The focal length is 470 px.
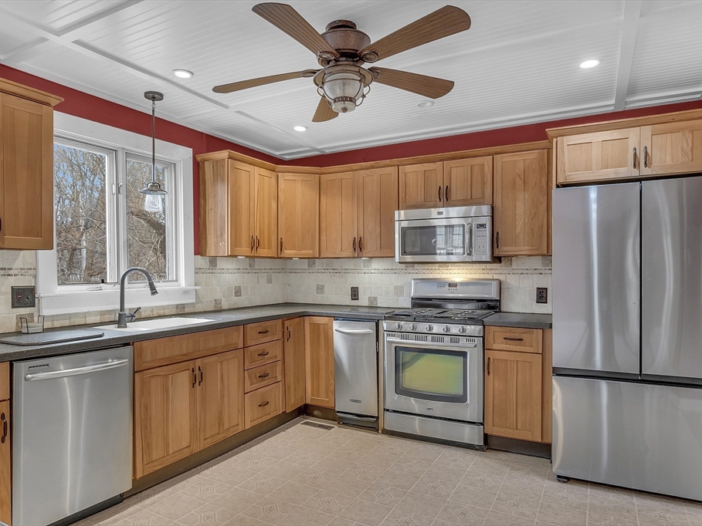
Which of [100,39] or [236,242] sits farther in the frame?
[236,242]

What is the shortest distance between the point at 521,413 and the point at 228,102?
3.10 metres

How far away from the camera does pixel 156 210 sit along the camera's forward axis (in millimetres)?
3327

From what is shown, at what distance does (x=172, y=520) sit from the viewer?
2497 mm

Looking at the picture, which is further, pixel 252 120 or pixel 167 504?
pixel 252 120

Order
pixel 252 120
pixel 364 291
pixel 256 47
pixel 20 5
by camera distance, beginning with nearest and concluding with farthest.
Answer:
pixel 20 5, pixel 256 47, pixel 252 120, pixel 364 291

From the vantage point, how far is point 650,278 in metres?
2.74

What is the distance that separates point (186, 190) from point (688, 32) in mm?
3591

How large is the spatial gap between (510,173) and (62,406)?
11.0 feet

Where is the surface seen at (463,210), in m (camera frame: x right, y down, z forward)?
(0.92, -0.43, 3.81)

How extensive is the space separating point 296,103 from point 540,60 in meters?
1.70

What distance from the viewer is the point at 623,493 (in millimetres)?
2802

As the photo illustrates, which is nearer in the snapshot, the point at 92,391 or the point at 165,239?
the point at 92,391

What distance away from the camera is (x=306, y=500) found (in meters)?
2.73

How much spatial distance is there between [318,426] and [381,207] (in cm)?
201

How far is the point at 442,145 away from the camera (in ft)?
14.3

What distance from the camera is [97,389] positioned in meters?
2.54

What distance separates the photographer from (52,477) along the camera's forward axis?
2.34 metres

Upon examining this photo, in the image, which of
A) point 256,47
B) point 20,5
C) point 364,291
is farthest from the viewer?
point 364,291

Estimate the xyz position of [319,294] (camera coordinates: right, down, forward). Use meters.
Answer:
(-0.33, 0.33, 4.96)

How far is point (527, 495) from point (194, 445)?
2.11 m

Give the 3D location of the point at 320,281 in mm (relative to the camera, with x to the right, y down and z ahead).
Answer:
(-317, 199, 4945)

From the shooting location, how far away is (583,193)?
115 inches
